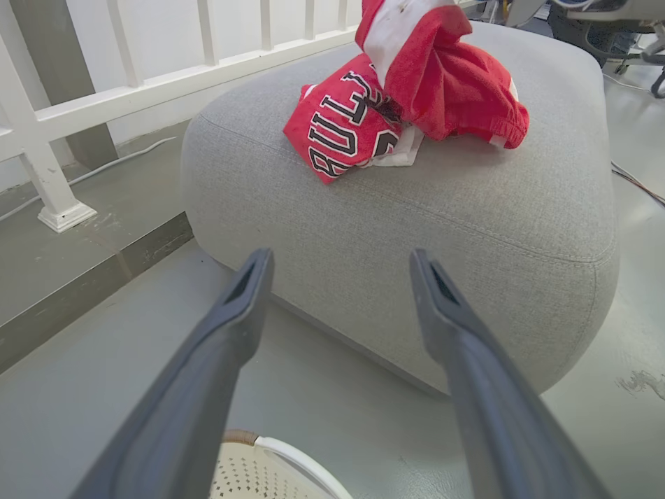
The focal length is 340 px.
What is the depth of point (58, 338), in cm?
51.9
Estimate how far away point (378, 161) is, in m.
0.348
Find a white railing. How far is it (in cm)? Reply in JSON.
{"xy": [23, 127], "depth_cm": 49.4}
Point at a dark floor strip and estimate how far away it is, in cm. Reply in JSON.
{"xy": [23, 349], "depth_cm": 48.4}
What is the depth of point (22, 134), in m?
0.495
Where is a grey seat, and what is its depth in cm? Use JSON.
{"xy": [512, 203], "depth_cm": 32.3}
